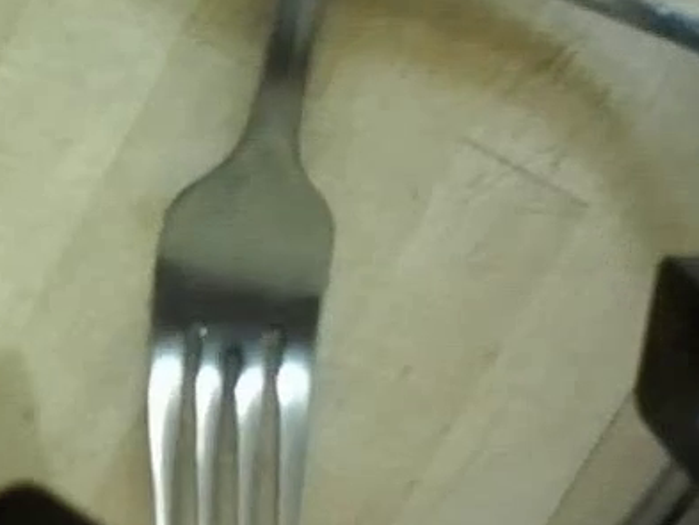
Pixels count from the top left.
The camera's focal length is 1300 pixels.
Could you tell me how far apart the surface at x=264, y=383 and the fork seen at x=249, y=225 really are? (in centimeters)
Answer:
approximately 2.6 centimetres
How far away does the fork seen at x=249, y=225 sit from the point where this was shot? (in centimeters)
Answer:
approximately 20.4 centimetres
What is the depth value of the surface at x=548, y=109? (in centimeters)
Answer:
approximately 21.2 centimetres
what is distance between the surface at x=171, y=383 and the surface at x=548, y=109
(in centimeters)
Answer:
approximately 7.2 centimetres
Along the viewing direction, how far away is the surface at x=264, y=383? (in centimeters)
Answer:
approximately 21.2 centimetres
How much is the distance from the surface at x=84, y=429 to the surface at x=425, y=388? (in centimeters)
Answer:
approximately 5.5 centimetres
Let me know the depth of the surface at x=84, y=429. (in centimeters)
Answer:
approximately 20.8 centimetres
How far do you reckon the surface at x=424, y=27 is from the surface at x=315, y=442? (in centimeters)
Answer:
approximately 6.9 centimetres
